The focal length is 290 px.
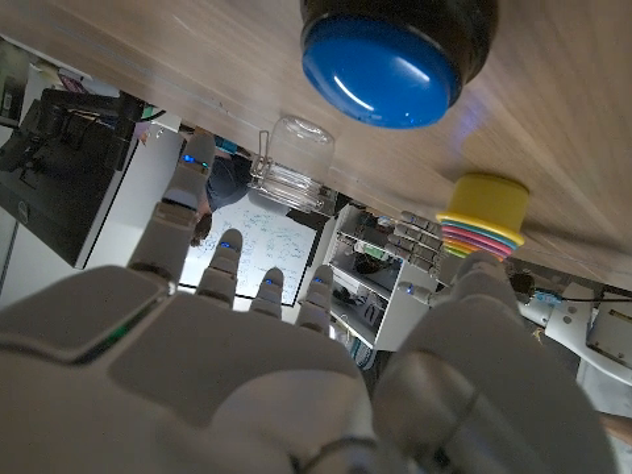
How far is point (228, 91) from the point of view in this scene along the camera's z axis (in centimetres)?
33.8

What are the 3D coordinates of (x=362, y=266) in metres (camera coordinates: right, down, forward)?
(0.439, 0.259, 2.717)

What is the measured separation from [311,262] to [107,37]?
7.692 feet

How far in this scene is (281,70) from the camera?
9.25 inches

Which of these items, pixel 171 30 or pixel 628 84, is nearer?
pixel 628 84

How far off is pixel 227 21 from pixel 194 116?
396mm

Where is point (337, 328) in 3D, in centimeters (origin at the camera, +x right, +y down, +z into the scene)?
(18.0, 69.6, 237.1)

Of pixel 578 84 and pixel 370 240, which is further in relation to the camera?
pixel 370 240

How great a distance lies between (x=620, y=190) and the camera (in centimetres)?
21.5

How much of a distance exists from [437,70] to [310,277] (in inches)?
105.88

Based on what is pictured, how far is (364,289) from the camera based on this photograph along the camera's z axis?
2.535m

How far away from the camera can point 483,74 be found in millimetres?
152

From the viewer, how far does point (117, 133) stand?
642 millimetres

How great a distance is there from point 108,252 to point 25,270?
0.462m

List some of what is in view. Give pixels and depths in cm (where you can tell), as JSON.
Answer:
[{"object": "button", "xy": [382, 73], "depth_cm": 12.2}, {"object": "glass", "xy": [292, 163]}]

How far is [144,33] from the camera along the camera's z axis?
26.8 cm

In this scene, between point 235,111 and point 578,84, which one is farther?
point 235,111

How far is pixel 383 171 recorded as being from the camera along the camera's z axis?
1.405 ft
